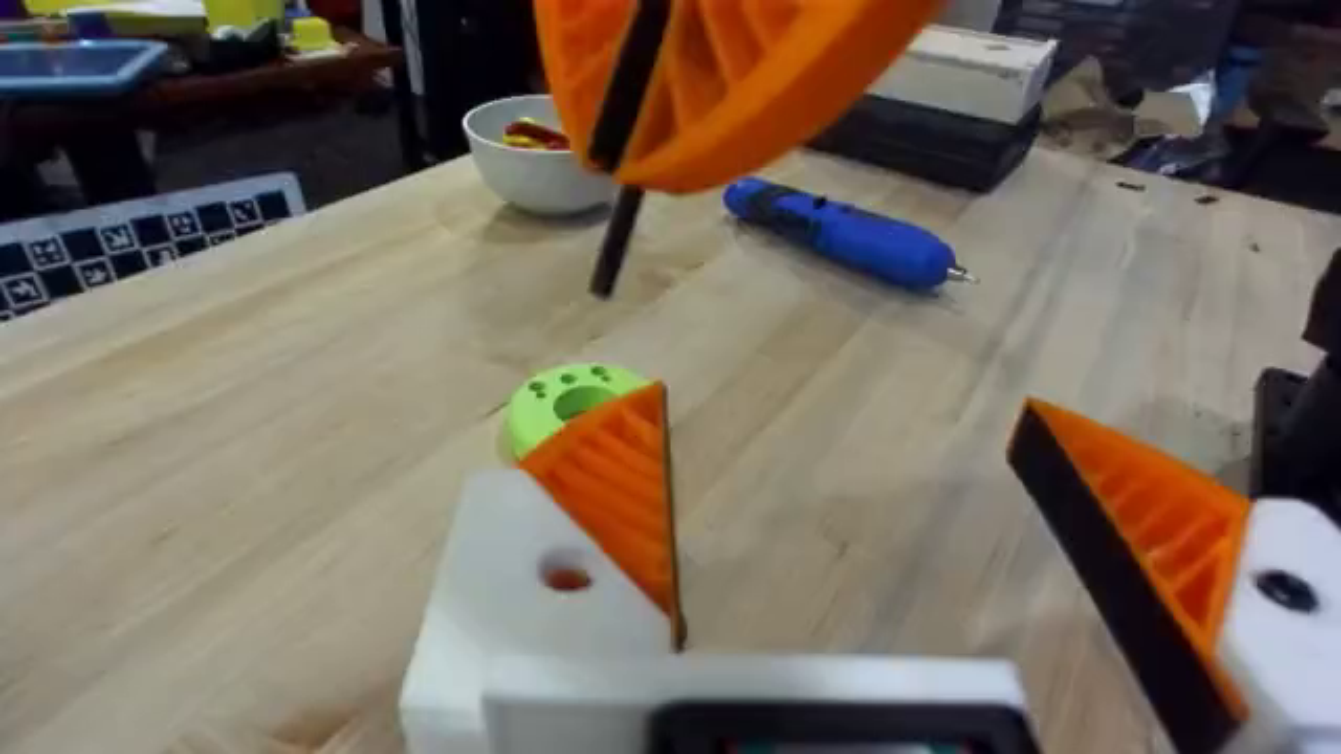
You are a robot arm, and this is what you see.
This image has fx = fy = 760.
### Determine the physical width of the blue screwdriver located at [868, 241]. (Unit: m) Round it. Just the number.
0.04

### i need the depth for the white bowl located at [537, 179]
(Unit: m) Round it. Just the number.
0.61

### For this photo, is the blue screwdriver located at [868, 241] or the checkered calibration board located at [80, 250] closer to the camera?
blue screwdriver

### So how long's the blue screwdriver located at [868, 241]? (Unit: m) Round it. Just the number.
0.22

